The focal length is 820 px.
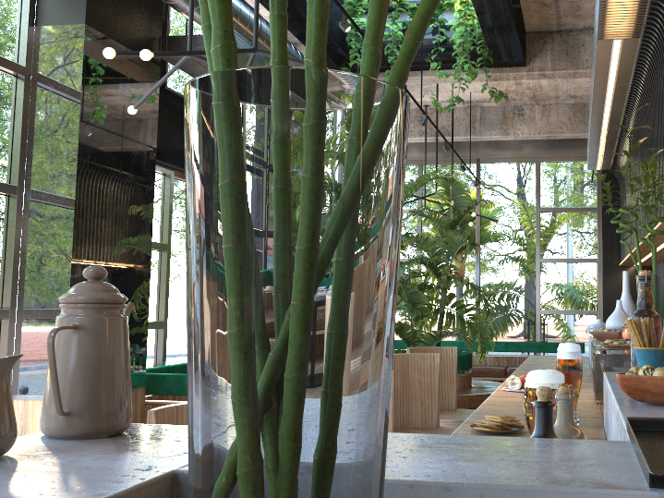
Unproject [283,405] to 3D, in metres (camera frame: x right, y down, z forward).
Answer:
(-0.04, 0.12, 0.65)

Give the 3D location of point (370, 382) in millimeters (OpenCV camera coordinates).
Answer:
(33, 110, 679)

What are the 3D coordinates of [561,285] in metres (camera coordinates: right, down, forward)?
(3.63, 0.59, 12.67)

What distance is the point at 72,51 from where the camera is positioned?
581cm

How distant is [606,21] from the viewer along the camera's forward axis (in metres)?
2.57

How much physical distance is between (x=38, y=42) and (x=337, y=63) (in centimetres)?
383

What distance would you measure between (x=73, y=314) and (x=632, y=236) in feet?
30.9

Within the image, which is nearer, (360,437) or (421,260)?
(360,437)

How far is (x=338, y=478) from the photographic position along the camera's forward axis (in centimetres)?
66

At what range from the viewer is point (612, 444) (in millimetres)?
1060

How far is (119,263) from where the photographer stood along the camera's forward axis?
20.5 feet

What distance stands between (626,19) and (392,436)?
75.9 inches

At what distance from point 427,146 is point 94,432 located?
492 inches

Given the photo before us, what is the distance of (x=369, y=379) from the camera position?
0.68m

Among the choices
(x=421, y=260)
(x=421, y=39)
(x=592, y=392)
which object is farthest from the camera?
(x=421, y=260)

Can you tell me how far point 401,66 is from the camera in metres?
0.72

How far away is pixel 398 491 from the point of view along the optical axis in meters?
0.86

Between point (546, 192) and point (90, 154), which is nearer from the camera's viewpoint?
point (90, 154)

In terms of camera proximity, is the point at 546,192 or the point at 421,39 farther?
the point at 546,192

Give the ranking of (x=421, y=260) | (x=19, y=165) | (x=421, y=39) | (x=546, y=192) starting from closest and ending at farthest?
(x=421, y=39), (x=19, y=165), (x=421, y=260), (x=546, y=192)

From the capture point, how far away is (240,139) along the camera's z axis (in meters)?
0.66

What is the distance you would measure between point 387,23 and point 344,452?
28.0 feet

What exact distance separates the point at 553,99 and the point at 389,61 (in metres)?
4.04
